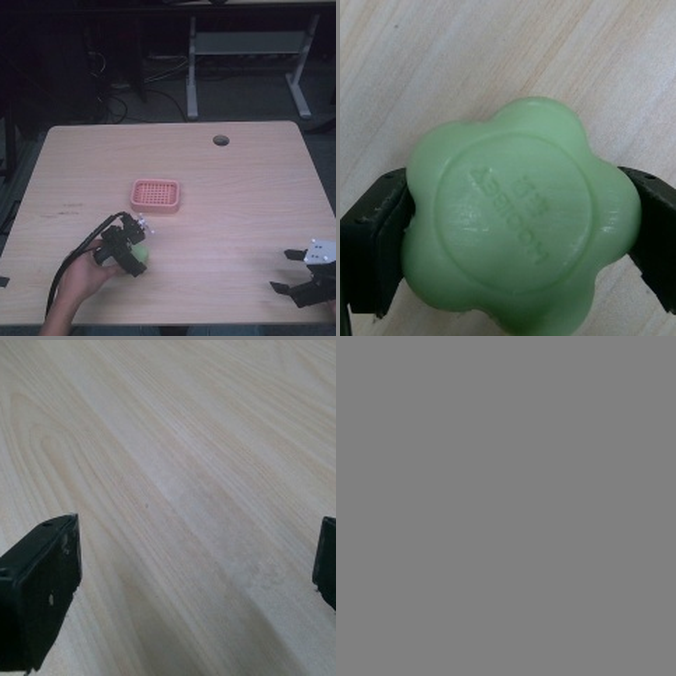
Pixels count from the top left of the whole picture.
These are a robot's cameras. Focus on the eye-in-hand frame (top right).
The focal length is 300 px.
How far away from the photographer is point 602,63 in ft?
0.38

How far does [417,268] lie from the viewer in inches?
2.76

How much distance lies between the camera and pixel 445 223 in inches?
2.75

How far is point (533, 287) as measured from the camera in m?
0.07

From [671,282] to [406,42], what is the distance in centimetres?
11.3

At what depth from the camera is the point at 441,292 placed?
2.73 inches

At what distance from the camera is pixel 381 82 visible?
111 millimetres

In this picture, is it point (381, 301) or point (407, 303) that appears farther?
point (407, 303)

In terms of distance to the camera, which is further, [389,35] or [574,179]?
[389,35]

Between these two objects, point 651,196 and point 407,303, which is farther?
point 407,303

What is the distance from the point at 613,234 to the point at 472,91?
0.231 feet

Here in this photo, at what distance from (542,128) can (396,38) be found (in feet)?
0.24

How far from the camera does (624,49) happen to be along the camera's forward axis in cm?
11.5

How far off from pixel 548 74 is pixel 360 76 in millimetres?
70

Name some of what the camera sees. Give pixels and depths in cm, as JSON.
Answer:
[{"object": "green flower-shaped soap bar", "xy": [521, 216], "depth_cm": 7.0}]

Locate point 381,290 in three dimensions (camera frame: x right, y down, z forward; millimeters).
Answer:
(-29, 28, 66)

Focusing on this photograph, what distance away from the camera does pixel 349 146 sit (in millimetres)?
111

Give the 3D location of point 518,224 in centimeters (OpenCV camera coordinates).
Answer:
(0.2, 1.3, 7.0)
